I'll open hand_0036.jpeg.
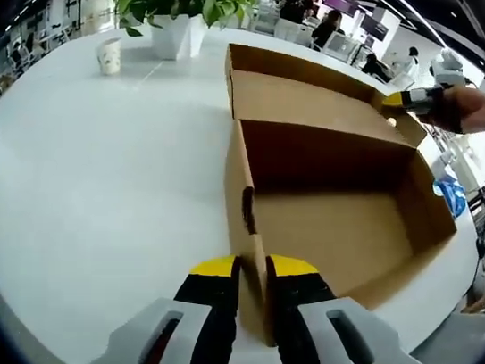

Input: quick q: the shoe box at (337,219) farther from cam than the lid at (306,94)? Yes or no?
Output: no
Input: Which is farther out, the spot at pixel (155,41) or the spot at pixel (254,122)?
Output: spot at pixel (155,41)
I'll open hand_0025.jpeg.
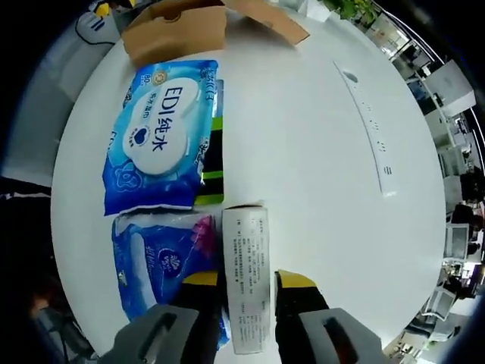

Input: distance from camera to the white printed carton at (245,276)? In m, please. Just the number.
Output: 0.087
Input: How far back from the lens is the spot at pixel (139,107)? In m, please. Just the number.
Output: 0.119
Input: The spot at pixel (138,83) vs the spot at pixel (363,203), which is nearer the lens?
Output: spot at pixel (138,83)
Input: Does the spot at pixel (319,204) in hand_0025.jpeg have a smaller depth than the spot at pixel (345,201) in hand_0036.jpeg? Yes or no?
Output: yes
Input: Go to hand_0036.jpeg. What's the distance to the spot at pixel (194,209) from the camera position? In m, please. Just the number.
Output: 0.191
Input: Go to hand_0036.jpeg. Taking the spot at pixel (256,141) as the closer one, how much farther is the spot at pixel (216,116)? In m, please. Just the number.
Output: 0.122
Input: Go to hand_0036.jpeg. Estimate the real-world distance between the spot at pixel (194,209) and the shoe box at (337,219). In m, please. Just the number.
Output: 0.159
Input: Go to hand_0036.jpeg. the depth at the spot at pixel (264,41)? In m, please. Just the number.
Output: 0.645
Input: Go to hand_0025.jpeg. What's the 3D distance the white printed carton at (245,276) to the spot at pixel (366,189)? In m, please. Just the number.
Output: 0.199
